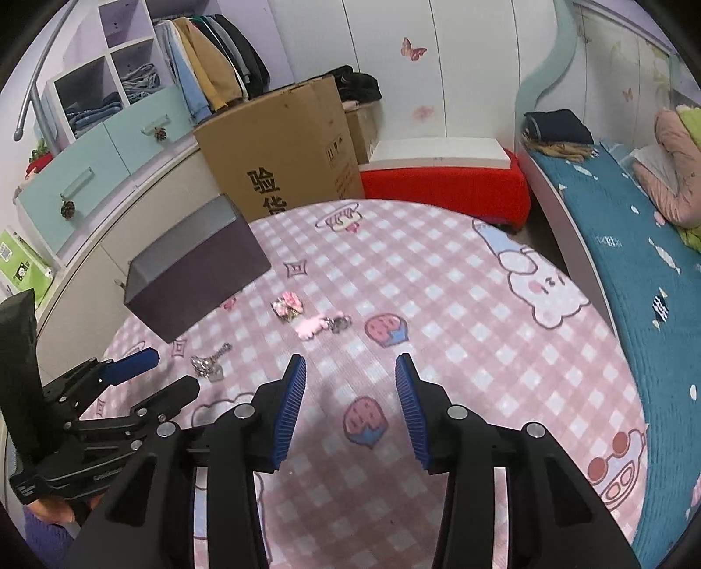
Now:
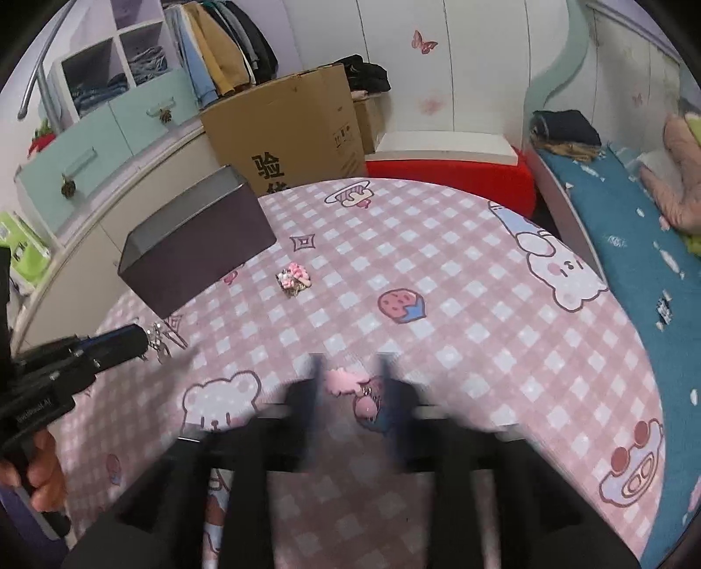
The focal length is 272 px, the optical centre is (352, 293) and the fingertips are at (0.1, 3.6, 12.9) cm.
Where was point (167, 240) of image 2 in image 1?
[170, 270]
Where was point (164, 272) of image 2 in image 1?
[168, 298]
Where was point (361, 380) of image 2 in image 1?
[349, 400]
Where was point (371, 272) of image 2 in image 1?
[359, 297]
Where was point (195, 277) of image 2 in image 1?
[197, 303]
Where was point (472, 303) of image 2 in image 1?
[452, 326]
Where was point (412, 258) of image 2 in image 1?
[396, 283]
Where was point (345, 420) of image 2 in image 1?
[336, 436]
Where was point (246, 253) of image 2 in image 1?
[243, 280]
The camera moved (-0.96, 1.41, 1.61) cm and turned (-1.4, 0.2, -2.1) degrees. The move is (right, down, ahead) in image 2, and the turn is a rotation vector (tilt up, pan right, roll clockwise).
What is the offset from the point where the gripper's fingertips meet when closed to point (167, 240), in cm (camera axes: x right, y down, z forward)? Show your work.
Match in image 1: (170, 270)
Lens distortion: too large to triangulate
Estimated depth ~ 18.2 cm
Right of the camera ~ -15.1 cm
Down from the camera ~ -4.4 cm
Offset = (right, down, depth) - fingertips = (-15.1, -4.4, 18.2) - (0.1, 3.6, 12.9) = (-15.2, -8.0, 5.3) cm
If I closed now, would that point be between the fingertips? no
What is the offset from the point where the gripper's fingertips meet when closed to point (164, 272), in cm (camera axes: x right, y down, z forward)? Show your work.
Match in image 1: (168, 298)
Lens distortion: too large to triangulate
Estimated depth ~ 19.4 cm
Right of the camera ~ -16.3 cm
Down from the camera ~ -1.8 cm
Offset = (right, down, depth) - fingertips = (-16.3, -1.8, 19.4) - (0.1, 3.6, 12.9) = (-16.4, -5.4, 6.5) cm
If I closed now, would that point be between the fingertips? no
